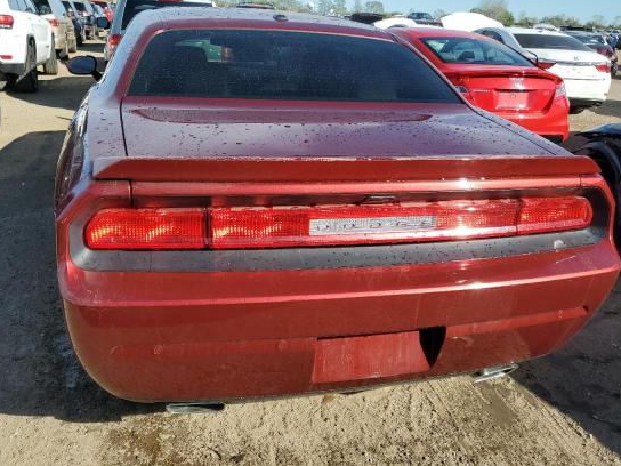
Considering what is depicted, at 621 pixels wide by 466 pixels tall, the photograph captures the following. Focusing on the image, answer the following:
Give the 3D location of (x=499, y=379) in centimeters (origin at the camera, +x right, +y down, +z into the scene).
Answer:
(90, 70, 283)

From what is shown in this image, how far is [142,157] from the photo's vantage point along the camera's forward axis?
1.77 metres

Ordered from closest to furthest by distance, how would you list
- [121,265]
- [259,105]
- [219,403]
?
[121,265] < [219,403] < [259,105]

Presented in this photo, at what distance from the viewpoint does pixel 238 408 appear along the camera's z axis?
101 inches

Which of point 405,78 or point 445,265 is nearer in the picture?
point 445,265

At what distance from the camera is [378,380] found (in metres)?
2.05

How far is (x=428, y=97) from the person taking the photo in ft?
9.41

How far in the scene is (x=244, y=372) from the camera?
1.91 metres

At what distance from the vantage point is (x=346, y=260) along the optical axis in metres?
1.85

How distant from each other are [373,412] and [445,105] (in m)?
1.45

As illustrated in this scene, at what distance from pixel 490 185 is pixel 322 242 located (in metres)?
0.57

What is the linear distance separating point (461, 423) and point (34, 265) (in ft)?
8.93

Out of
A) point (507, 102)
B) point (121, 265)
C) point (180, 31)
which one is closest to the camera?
point (121, 265)

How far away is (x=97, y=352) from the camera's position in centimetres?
179

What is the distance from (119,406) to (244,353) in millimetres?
951

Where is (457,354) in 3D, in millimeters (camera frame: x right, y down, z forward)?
(515, 427, 2089)

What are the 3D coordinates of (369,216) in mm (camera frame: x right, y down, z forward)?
(185, -52, 1861)

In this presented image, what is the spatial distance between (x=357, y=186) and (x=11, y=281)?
259 cm

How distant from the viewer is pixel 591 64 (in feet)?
33.5

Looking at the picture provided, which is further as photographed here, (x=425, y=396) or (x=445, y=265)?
(x=425, y=396)

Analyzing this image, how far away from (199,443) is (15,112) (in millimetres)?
8265

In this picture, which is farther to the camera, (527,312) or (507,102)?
(507,102)

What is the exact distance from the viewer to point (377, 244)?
1.89 metres
